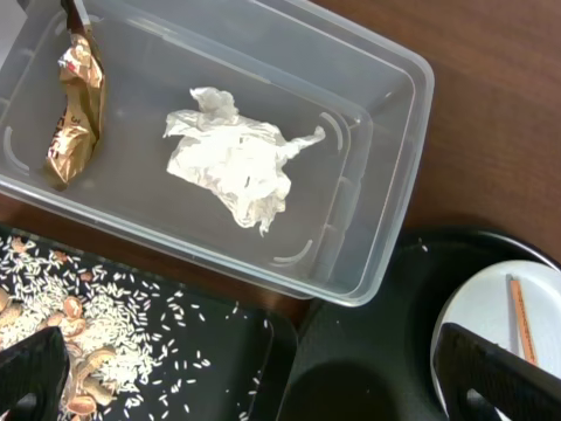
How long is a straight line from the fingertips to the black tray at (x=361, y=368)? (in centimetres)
About 29 centimetres straight-line.
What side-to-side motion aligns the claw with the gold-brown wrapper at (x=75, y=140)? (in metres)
Approximately 0.14 metres to the left.
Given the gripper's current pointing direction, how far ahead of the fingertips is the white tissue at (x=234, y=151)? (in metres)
Approximately 0.22 metres.
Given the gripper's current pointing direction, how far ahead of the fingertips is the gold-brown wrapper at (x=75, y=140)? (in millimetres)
About 214 millimetres along the axis.
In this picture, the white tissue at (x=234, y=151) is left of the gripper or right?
For the white tissue at (x=234, y=151), it's left.
